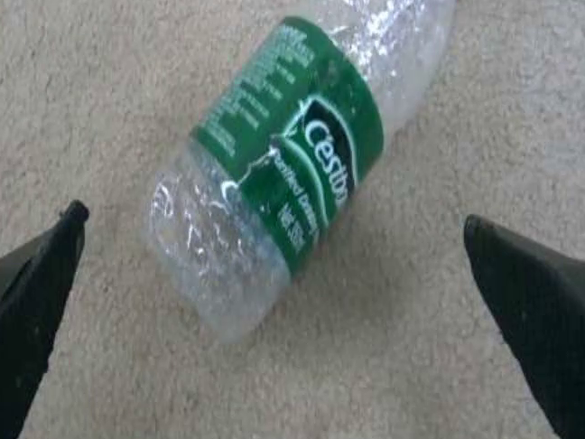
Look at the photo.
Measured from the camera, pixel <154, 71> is 19 cm away.
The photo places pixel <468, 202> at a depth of 17 cm.
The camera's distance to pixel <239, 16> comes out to 19 cm.
